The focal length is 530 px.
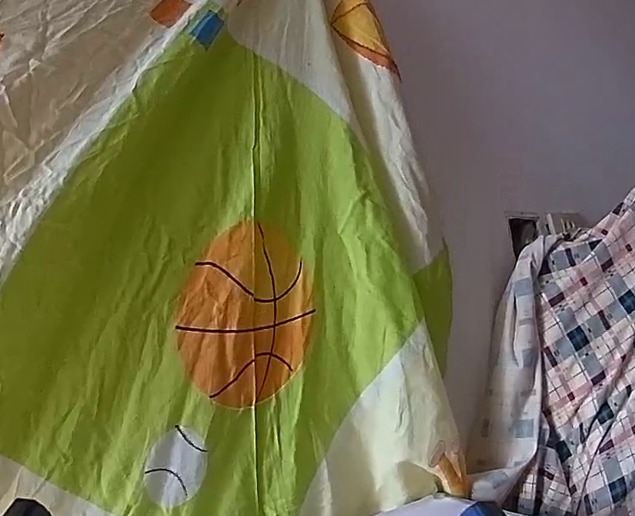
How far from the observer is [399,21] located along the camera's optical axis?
642mm

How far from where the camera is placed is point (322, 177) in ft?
1.717

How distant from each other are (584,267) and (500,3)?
1.518 feet

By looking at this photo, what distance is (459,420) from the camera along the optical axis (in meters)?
0.575

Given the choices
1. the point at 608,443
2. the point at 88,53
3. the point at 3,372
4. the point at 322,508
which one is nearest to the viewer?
the point at 3,372

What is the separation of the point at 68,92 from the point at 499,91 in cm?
57.5

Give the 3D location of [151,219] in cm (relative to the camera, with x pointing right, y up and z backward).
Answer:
(-14.6, 3.7, -45.3)

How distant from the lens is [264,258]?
0.487m

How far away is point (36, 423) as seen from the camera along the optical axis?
0.377 metres

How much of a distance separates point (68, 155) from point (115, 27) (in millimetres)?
147

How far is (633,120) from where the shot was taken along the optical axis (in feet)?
3.008

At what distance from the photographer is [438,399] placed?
0.495 metres

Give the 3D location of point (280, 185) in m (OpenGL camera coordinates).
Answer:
(-0.034, 0.070, -0.506)

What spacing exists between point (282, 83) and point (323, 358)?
0.283 meters

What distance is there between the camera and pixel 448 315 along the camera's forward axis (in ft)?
1.801

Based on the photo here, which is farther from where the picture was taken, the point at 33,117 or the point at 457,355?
the point at 457,355

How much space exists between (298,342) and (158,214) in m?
0.174

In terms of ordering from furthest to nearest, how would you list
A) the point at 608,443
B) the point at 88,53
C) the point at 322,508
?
the point at 608,443, the point at 322,508, the point at 88,53

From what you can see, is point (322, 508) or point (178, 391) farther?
point (322, 508)

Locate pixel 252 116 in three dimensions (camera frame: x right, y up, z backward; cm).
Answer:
(-6.1, 14.2, -50.8)

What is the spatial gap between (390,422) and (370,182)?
0.779 feet

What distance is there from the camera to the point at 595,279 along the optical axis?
580 mm
